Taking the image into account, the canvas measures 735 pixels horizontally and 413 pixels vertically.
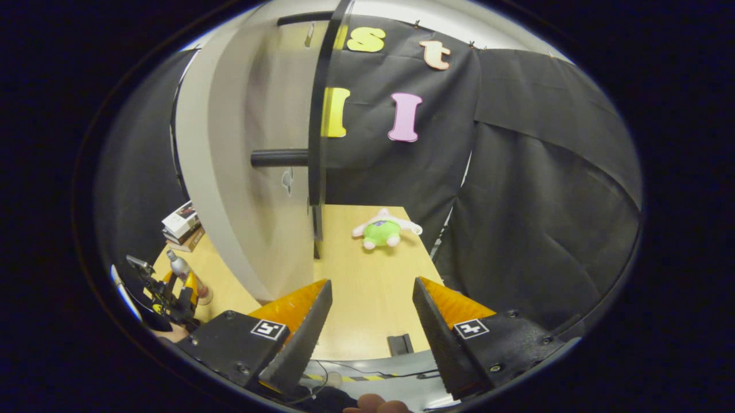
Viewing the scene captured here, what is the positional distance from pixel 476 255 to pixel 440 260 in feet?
0.996

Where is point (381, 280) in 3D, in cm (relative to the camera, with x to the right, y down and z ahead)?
(3.5, 22.7, 49.4)

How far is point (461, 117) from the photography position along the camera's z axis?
709 millimetres

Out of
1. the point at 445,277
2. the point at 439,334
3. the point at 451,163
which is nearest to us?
the point at 439,334

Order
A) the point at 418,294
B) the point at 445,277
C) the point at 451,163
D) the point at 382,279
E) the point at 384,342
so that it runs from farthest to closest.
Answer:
the point at 445,277 > the point at 451,163 > the point at 382,279 > the point at 384,342 > the point at 418,294

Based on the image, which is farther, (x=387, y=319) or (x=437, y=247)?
(x=437, y=247)

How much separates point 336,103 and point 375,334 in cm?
90.0

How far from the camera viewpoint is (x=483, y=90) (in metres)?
0.596

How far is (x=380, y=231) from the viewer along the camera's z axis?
577 millimetres

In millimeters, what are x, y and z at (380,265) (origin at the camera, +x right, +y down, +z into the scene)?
(34, 191, 547)

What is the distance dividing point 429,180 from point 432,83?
0.555m

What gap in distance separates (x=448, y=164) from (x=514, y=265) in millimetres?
643

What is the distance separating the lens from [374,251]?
1.961 feet

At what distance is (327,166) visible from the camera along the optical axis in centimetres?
78.6

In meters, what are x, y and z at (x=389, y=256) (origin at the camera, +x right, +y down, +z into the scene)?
(0.064, 0.168, 0.580)

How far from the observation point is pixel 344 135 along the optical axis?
71.7 cm

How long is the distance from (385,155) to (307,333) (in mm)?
802

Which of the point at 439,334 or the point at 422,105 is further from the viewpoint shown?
the point at 422,105

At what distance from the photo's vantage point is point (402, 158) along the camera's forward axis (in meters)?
0.800

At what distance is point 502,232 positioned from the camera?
2.235 ft

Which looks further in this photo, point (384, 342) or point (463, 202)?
point (463, 202)

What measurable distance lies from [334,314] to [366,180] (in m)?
0.647

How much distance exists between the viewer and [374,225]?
23.31 inches
